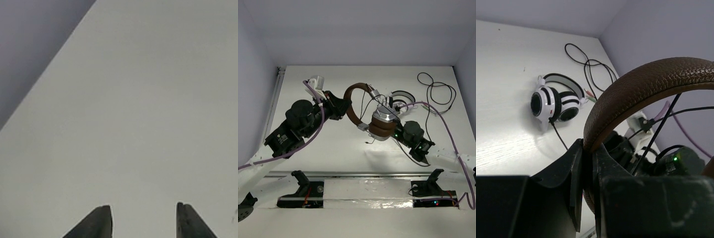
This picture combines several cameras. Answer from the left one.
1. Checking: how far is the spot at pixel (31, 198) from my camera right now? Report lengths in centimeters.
about 52.7 cm
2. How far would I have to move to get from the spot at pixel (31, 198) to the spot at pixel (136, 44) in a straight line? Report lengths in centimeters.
about 22.7 cm
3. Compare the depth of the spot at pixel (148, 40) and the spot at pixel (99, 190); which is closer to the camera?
the spot at pixel (99, 190)
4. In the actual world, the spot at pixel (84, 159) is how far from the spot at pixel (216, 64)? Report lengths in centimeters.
about 18.0 cm
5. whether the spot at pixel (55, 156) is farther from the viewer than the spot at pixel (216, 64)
yep
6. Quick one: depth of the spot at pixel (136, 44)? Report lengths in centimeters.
about 55.0 cm
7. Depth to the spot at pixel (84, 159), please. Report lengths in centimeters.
about 49.7 cm
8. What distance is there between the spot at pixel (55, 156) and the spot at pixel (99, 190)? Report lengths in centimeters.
about 10.9 cm
